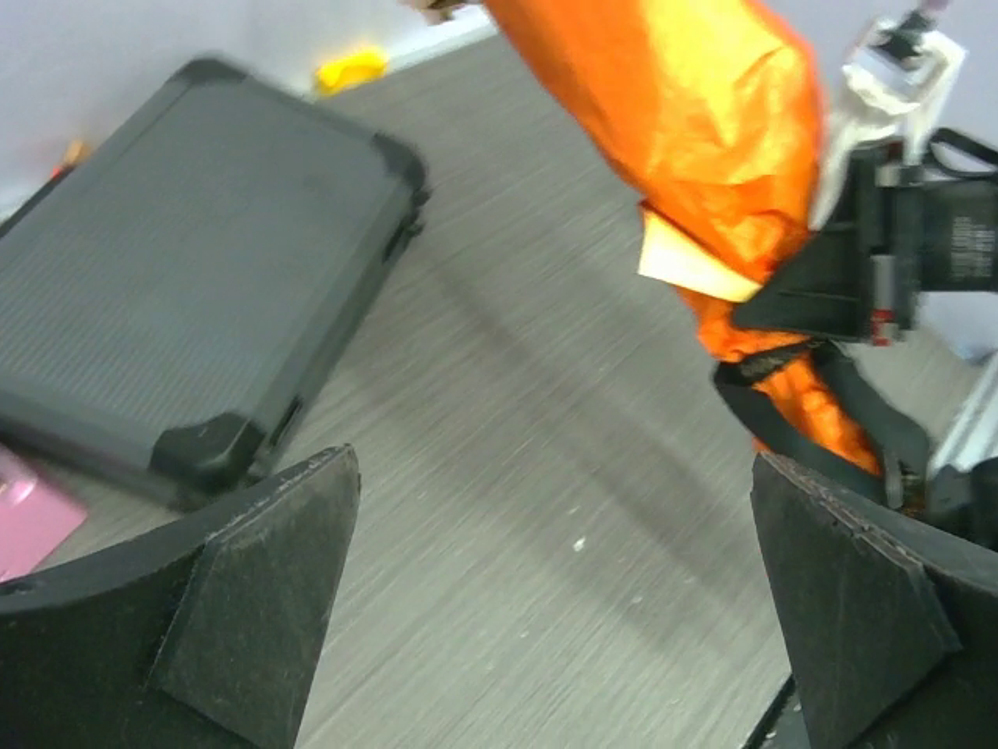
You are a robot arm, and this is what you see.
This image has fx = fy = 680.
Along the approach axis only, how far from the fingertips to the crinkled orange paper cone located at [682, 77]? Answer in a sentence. I'd say 10 in.
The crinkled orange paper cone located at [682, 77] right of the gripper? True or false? true
